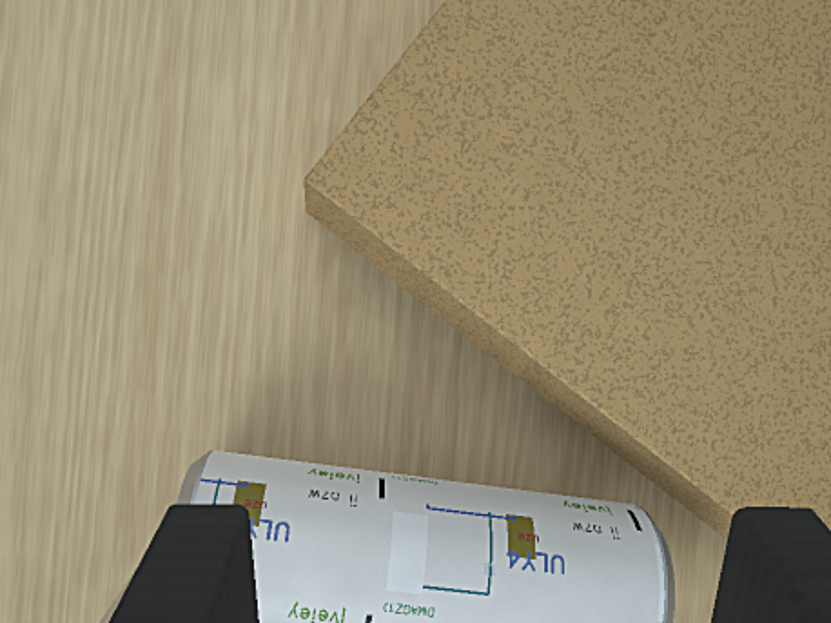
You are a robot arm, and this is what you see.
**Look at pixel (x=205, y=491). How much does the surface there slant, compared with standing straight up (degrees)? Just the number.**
47

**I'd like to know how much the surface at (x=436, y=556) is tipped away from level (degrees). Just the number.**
20

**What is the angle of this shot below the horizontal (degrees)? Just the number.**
81

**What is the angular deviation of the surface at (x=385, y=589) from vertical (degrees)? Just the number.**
90

